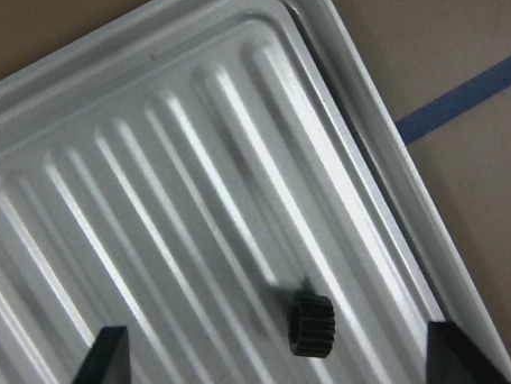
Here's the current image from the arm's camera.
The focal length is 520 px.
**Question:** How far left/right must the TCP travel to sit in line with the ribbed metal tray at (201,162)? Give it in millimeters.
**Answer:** left by 25 millimeters

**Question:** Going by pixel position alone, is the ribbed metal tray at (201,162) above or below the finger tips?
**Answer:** above

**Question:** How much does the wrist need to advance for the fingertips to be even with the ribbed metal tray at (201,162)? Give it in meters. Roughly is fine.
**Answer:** about 0.04 meters

